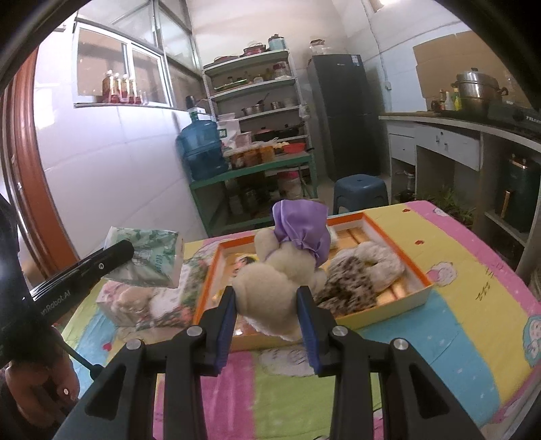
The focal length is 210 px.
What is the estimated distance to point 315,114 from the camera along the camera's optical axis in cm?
219.5

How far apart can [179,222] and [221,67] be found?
1.96 meters

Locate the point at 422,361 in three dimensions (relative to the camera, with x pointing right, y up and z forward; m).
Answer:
(0.058, -0.047, 0.051)

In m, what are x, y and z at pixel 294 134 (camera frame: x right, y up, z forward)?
(0.312, 1.183, 2.191)

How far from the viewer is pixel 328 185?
2320 millimetres

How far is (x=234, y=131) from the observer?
5.076 ft

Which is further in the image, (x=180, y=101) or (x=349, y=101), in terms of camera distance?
(x=349, y=101)

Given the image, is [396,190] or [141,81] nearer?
[141,81]

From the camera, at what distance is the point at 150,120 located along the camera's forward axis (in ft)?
2.85

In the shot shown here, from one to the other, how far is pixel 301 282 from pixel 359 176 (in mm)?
1245

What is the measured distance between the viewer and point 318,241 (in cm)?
13.9

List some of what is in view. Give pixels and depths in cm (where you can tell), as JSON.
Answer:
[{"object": "orange-rimmed tray", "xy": [402, 252], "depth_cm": 25.7}, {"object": "cartoon-print quilted bed", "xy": [467, 291]}]

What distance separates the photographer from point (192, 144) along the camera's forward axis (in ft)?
4.00

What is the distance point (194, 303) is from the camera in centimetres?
25.5

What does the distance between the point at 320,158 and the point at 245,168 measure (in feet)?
5.07

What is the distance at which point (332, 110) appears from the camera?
5.895 ft

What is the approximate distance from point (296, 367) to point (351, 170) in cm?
231.9

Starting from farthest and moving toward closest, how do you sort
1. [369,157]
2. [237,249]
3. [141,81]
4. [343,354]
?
[369,157] > [141,81] > [237,249] > [343,354]
